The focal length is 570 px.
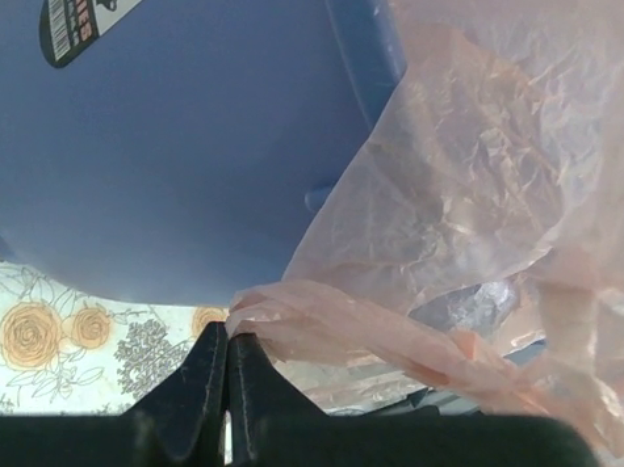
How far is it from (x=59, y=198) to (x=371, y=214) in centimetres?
13.8

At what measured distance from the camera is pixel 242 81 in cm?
14.3

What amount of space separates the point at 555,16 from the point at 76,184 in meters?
0.159

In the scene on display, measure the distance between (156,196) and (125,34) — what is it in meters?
0.051

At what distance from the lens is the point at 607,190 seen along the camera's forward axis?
0.151 meters

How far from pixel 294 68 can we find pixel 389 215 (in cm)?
4.1

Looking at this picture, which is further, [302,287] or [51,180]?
[51,180]

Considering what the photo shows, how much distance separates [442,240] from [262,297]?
0.143ft

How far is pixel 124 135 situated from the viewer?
0.174m

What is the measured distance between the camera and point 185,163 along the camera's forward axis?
0.167m

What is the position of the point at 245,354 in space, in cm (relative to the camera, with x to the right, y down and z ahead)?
(-1.4, 2.4, 11.1)

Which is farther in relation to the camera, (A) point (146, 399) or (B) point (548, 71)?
(B) point (548, 71)

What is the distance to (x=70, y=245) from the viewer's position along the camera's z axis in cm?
23.9

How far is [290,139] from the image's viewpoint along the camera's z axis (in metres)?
0.146

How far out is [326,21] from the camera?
125mm

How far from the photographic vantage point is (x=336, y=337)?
13.4cm

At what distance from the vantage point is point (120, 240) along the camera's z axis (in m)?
0.214

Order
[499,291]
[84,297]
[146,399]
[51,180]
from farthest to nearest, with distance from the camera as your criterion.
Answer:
[84,297]
[51,180]
[499,291]
[146,399]

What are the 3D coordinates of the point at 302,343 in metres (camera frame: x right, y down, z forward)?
(-0.003, 0.026, 0.135)

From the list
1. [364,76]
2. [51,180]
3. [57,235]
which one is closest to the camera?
[364,76]

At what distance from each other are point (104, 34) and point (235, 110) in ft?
0.170

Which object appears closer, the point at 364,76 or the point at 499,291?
the point at 364,76

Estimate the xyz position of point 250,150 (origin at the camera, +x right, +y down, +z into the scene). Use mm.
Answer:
(-17, -22, 153)
